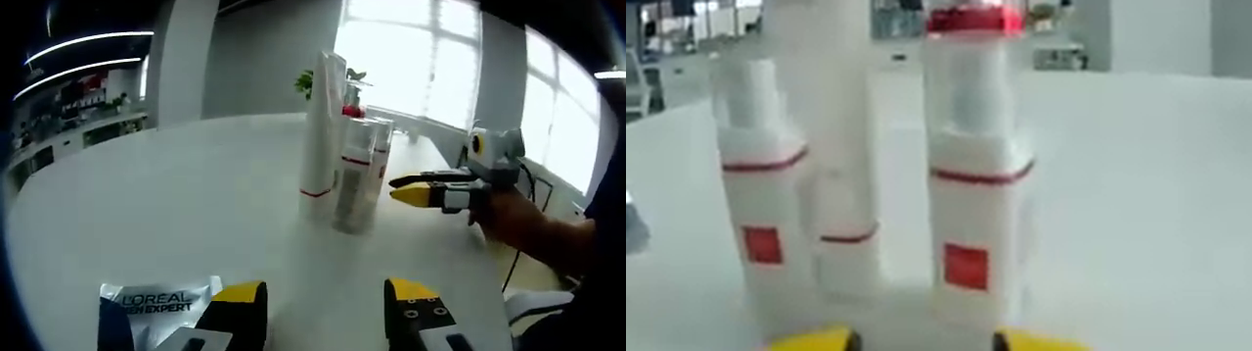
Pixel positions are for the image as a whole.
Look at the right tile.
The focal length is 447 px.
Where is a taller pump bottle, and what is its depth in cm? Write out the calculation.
Position in the image: (973, 148)
Opposite edges: (924, 124), (1019, 119)
Span in pixels = sqrt((1019 - 924)^2 + (124 - 119)^2) = 95 px
Physical span ≈ 2.8 cm
Depth = focal length * physical span / span in pixels = 447 * 2.8 / 95 = 13.2 cm
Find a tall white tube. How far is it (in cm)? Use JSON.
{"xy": [819, 43], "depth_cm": 17.3}
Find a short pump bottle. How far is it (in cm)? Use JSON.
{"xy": [762, 202], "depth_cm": 14.5}
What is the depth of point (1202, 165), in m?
0.38
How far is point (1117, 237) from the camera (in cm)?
26.2
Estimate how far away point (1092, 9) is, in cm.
275.5
